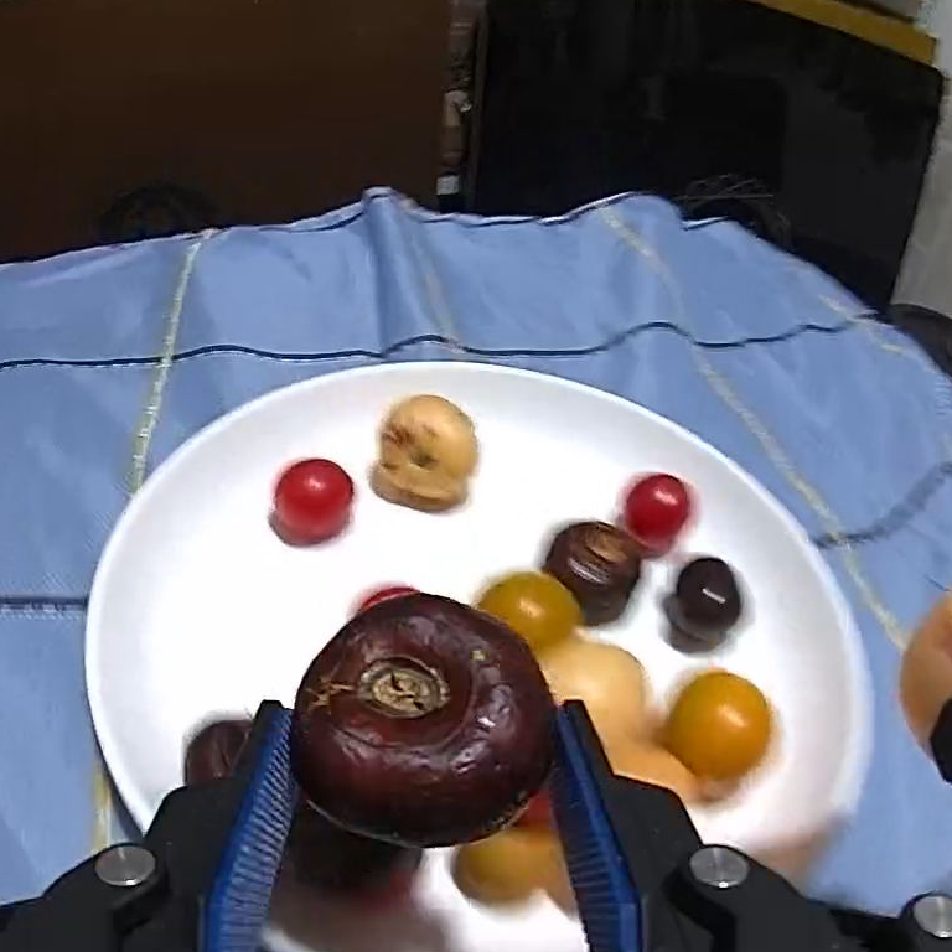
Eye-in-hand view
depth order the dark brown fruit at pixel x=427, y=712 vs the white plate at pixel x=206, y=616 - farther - the white plate
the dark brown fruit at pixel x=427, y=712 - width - 0.039 meters
